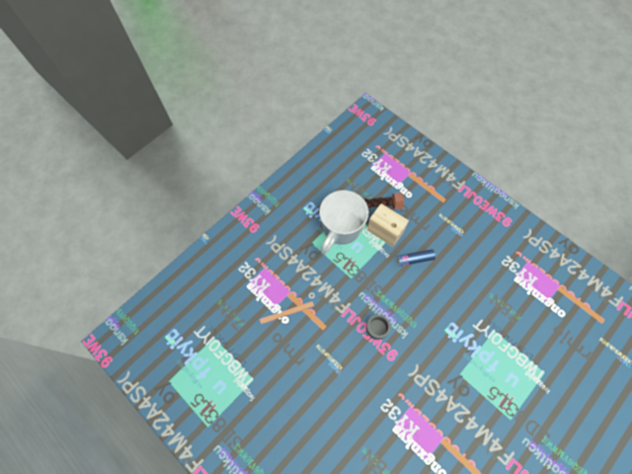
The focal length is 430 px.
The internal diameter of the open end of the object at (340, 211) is 85 mm.
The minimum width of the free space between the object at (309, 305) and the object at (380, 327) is 102 mm.
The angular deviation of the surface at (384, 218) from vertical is 89 deg.
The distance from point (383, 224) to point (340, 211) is 106 mm.
